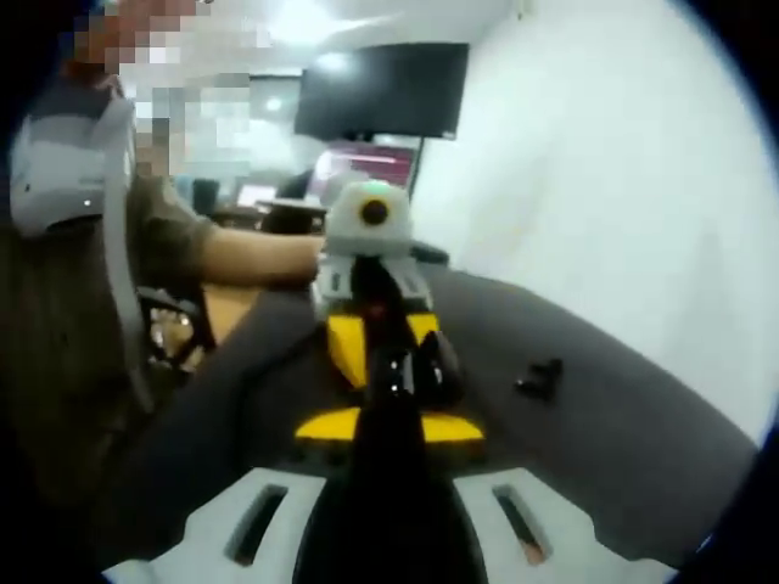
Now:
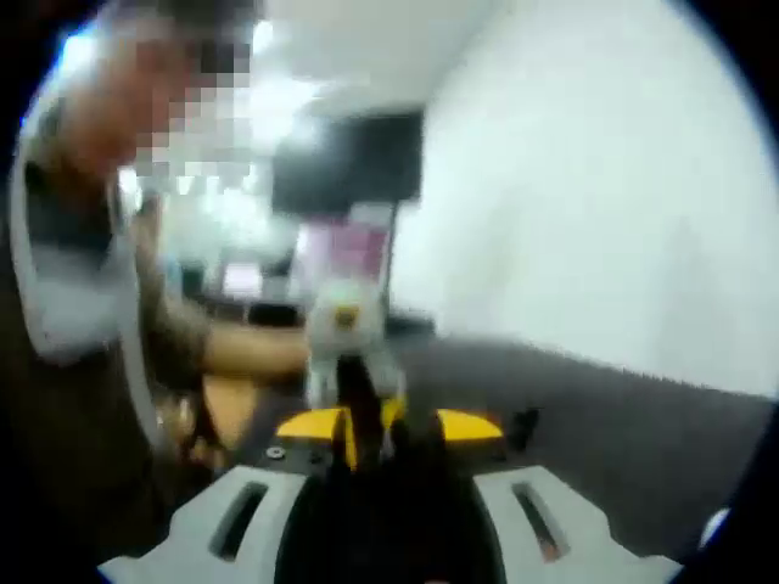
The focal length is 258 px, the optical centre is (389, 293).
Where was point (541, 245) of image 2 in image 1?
[573, 203]
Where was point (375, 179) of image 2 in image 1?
[410, 104]
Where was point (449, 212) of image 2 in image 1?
[481, 154]
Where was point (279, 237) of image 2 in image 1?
[298, 159]
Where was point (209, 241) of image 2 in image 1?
[226, 157]
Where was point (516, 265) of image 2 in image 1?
[544, 218]
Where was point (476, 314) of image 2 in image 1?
[494, 260]
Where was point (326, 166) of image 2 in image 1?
[359, 87]
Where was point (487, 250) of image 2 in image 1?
[516, 197]
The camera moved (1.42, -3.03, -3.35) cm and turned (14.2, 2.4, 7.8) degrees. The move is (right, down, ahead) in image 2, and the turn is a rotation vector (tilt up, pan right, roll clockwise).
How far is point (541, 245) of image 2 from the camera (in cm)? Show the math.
Match in image 1: (573, 203)
Lens distortion: too large to triangulate
Depth ≈ 70.4 cm
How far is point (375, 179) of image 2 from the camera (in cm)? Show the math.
Match in image 1: (410, 104)
Lens distortion: too large to triangulate
Depth ≈ 77.8 cm
